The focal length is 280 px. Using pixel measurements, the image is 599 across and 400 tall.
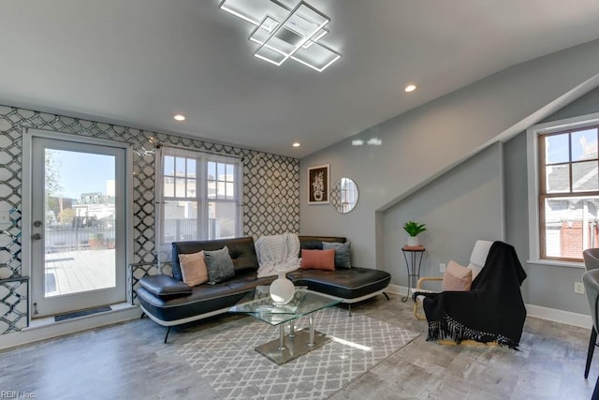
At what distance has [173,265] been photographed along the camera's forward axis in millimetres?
3652

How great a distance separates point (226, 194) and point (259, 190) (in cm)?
68

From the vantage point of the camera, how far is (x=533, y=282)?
345 centimetres

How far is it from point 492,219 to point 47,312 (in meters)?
5.42

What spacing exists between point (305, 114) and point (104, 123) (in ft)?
8.35

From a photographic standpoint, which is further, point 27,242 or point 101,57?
point 27,242

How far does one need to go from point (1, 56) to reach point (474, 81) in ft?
15.5

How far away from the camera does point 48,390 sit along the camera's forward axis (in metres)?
2.08

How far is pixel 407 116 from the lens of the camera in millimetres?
4133

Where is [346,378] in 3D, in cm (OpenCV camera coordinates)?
(37, 139, 219)

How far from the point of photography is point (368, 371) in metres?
2.29

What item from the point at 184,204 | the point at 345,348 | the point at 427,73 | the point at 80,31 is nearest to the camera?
the point at 80,31

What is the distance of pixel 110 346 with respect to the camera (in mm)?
2758

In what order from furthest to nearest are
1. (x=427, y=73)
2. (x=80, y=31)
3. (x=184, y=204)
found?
(x=184, y=204) > (x=427, y=73) > (x=80, y=31)

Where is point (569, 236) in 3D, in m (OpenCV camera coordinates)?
(3.18, 0.43, 3.30)

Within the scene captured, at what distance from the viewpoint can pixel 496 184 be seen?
3596 millimetres

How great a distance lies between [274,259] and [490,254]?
2.93 m

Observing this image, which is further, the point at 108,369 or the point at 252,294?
the point at 252,294

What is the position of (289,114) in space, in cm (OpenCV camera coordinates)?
(-14, -118, 387)

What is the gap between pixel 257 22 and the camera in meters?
2.18

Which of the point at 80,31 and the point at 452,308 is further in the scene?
the point at 452,308

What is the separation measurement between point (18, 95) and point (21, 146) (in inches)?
21.5

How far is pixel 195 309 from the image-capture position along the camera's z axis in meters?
2.96
